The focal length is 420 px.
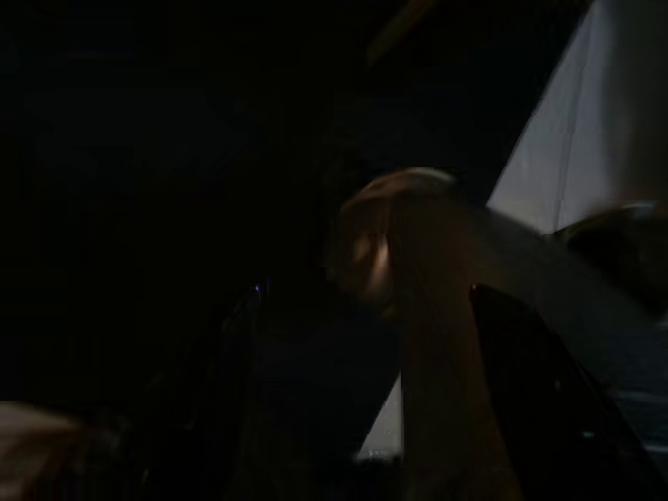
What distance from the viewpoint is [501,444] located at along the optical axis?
9.8 centimetres

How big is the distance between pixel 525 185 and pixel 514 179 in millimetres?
22

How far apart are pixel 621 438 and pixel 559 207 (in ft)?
2.188

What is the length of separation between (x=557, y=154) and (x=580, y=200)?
85 millimetres

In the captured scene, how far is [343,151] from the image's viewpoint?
576 mm

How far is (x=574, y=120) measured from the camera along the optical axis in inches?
24.58

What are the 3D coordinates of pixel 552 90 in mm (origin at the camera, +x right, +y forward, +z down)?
(314, 608, -235)

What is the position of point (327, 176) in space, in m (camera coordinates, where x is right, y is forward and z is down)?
(-0.014, 0.580, -0.102)

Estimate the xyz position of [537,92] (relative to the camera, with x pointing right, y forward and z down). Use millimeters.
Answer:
(287, 599, -228)

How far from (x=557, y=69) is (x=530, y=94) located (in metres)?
0.057

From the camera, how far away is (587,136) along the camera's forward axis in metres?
0.633

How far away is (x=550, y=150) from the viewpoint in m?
0.628

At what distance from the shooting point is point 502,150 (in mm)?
608

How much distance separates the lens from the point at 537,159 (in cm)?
62.7

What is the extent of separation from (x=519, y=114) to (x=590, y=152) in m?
0.140

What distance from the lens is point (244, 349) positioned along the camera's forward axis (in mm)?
97

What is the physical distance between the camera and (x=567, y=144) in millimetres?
631

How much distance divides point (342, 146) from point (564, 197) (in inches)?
14.10
